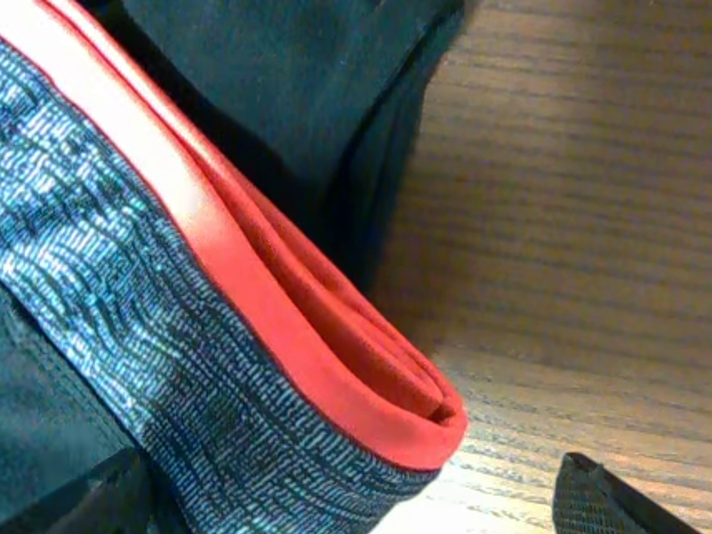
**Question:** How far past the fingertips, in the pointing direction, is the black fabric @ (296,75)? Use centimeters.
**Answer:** The black fabric @ (296,75): 4.9 cm.

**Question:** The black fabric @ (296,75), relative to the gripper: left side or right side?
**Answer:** Confirmed: left.

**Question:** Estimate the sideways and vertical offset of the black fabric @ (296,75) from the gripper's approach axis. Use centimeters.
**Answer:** Move 1.2 cm left and 6.6 cm up.

